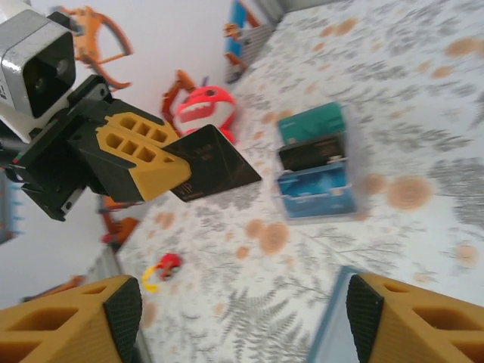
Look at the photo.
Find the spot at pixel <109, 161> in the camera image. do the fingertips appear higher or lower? lower
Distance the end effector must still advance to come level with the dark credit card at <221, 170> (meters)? 0.117
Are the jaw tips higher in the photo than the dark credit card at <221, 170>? no
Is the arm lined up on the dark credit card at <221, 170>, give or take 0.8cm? no
